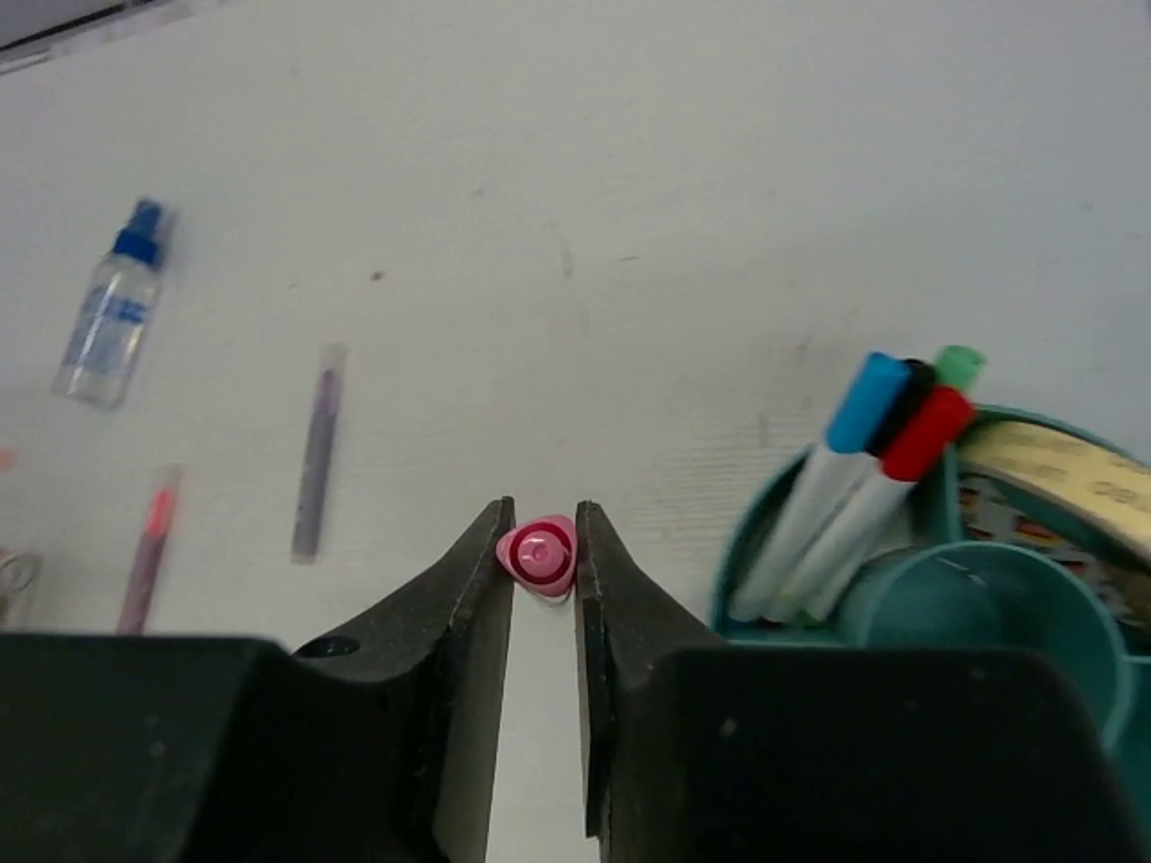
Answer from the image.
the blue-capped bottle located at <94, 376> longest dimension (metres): 0.128
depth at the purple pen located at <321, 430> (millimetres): 383
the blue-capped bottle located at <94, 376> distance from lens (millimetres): 414
